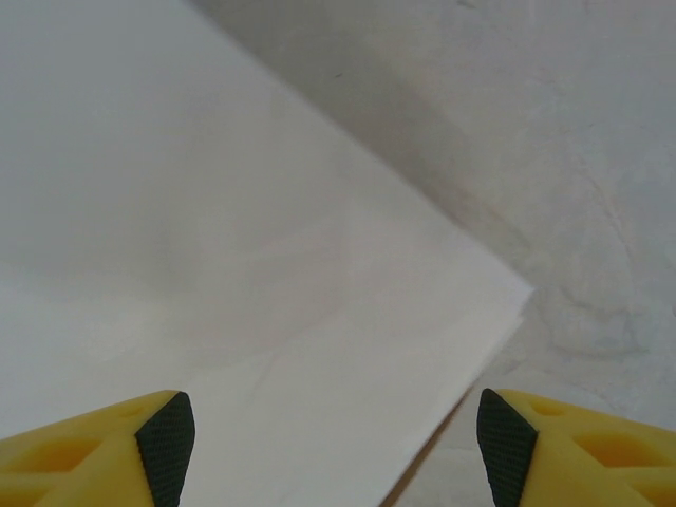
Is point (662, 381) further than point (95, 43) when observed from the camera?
Yes

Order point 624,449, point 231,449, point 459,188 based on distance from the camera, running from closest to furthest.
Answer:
point 624,449 < point 231,449 < point 459,188

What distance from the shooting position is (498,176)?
0.654 ft

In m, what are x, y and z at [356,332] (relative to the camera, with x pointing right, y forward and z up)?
(0.007, 0.127, -0.024)

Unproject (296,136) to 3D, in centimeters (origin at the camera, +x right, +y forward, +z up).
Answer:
(-1.0, 11.7, 3.3)

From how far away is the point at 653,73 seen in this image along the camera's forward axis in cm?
21.0

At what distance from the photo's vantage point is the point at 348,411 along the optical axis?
0.130 meters

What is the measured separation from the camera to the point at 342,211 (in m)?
0.122

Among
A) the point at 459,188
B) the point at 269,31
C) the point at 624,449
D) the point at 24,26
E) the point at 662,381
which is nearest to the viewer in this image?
the point at 624,449

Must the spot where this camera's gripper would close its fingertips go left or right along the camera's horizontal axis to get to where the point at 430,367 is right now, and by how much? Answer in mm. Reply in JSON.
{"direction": "right", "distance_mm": 31}

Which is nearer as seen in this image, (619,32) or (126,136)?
(126,136)

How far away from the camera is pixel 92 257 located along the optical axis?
0.363 ft

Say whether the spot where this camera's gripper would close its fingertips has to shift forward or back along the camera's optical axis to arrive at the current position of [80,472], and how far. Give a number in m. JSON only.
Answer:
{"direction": "back", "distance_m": 0.034}

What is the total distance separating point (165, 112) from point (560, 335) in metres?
0.212

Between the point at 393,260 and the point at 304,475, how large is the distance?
73 millimetres

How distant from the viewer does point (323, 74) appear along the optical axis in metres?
0.178

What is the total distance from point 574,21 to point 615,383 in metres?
0.191

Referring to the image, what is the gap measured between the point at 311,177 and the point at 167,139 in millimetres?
40

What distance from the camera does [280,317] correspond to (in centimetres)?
12.2

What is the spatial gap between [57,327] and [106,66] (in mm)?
71

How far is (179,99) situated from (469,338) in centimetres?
11.3

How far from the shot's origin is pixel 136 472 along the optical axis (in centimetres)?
6.9

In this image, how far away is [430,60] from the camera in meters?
0.186

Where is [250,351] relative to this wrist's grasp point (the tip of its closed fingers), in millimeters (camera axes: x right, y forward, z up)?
(-25, 29, 7)

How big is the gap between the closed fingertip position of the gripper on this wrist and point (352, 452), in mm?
49

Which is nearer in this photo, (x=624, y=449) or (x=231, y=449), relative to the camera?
(x=624, y=449)

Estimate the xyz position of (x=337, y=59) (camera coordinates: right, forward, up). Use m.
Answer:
(0.002, 0.178, 0.084)
